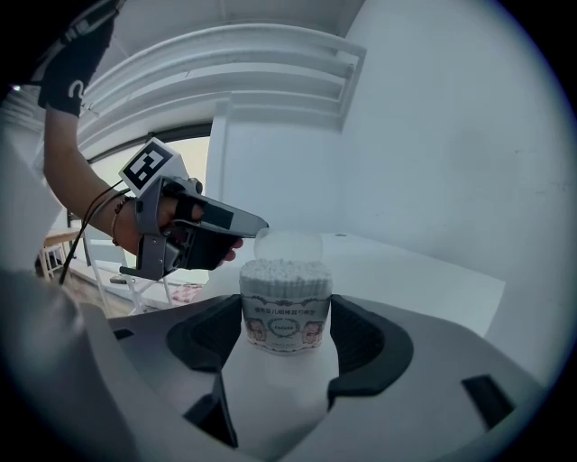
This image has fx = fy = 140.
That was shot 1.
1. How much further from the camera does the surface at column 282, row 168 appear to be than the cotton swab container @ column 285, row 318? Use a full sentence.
The camera's distance to the surface at column 282, row 168 is greater than its distance to the cotton swab container @ column 285, row 318 by 878 millimeters.
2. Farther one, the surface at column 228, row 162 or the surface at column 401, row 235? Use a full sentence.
Ranking the surface at column 228, row 162 and the surface at column 401, row 235 by depth, the farther comes out as the surface at column 228, row 162.
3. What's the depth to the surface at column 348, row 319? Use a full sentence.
Measured from the camera, the surface at column 348, row 319 is 65 millimeters away.
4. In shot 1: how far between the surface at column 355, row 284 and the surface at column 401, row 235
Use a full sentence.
The distance from the surface at column 355, row 284 to the surface at column 401, row 235 is 470 millimeters.
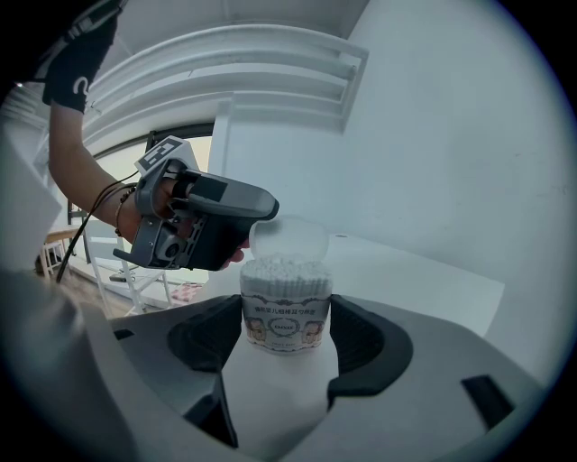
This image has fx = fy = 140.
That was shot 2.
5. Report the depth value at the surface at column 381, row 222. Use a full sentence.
Measured from the camera, the surface at column 381, row 222 is 624 millimeters away.
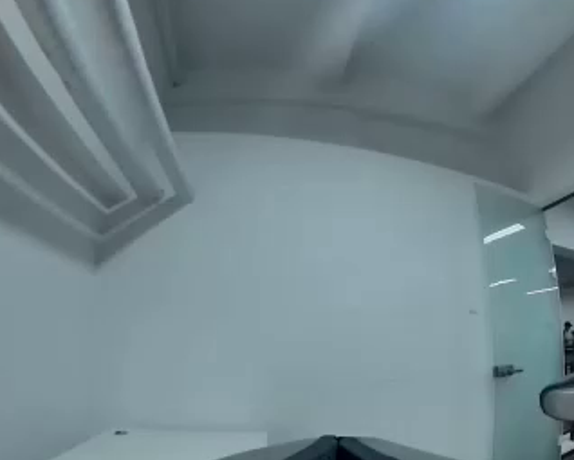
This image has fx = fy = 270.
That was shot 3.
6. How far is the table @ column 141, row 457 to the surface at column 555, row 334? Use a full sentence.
The distance separating the table @ column 141, row 457 and the surface at column 555, row 334 is roughly 2786 millimeters.
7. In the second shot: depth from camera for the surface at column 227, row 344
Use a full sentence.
From the lens, the surface at column 227, row 344 is about 65 millimeters away.
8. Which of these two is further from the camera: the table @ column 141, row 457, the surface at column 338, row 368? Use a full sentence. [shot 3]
Of the table @ column 141, row 457 and the surface at column 338, row 368, the one sitting further away is the surface at column 338, row 368.
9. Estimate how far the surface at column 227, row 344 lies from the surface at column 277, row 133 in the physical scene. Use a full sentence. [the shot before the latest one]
The straight-line distance between the surface at column 277, row 133 and the surface at column 227, row 344 is 1178 millimeters.
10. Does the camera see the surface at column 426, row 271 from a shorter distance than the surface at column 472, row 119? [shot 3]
Yep.
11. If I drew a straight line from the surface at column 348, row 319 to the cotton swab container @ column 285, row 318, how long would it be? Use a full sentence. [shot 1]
The segment joining the surface at column 348, row 319 and the cotton swab container @ column 285, row 318 has a length of 38 millimeters.
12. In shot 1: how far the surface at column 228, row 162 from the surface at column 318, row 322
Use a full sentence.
The straight-line distance between the surface at column 228, row 162 and the surface at column 318, row 322 is 1087 millimeters.
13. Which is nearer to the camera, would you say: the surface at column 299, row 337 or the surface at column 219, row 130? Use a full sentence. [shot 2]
Between the surface at column 299, row 337 and the surface at column 219, row 130, the one more in the foreground is the surface at column 299, row 337.
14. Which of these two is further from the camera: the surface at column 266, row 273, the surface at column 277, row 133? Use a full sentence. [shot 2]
Of the surface at column 266, row 273 and the surface at column 277, row 133, the one sitting further away is the surface at column 277, row 133.
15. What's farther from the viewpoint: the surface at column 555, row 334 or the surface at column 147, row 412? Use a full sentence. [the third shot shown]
Between the surface at column 555, row 334 and the surface at column 147, row 412, the more distant from the lens is the surface at column 555, row 334.
